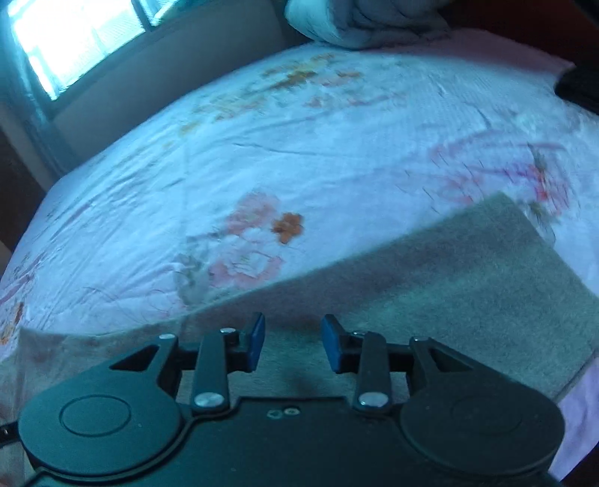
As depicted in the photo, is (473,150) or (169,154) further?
(169,154)

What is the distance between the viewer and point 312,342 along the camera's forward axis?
16.6 cm

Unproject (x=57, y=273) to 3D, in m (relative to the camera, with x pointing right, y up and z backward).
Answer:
(-0.444, -0.037, -0.383)

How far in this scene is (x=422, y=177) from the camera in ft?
0.76

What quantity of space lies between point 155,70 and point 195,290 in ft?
5.44

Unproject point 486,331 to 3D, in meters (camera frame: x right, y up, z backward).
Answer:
(0.113, -0.045, -0.129)

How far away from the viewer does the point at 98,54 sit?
3.638 feet

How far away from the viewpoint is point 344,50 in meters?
0.71

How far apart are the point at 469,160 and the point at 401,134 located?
0.296ft

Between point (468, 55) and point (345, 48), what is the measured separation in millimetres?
428

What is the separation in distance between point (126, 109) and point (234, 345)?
181.7 cm

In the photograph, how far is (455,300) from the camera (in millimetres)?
150

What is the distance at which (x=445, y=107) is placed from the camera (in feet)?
1.01

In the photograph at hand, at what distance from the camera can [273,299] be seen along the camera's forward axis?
18.7 centimetres

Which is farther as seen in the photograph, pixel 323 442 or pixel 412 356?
pixel 412 356

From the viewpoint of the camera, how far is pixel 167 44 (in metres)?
1.15

